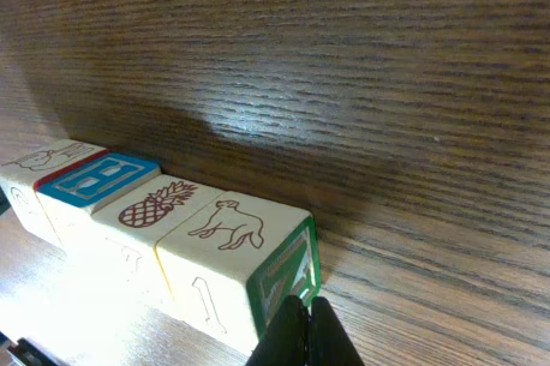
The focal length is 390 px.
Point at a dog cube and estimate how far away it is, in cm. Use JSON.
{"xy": [239, 253], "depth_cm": 9.2}
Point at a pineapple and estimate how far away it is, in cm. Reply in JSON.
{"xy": [145, 211], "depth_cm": 11.2}
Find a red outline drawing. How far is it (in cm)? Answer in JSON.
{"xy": [244, 223], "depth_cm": 10.2}
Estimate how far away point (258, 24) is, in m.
0.09
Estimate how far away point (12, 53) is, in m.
0.16
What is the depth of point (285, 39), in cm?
8.5
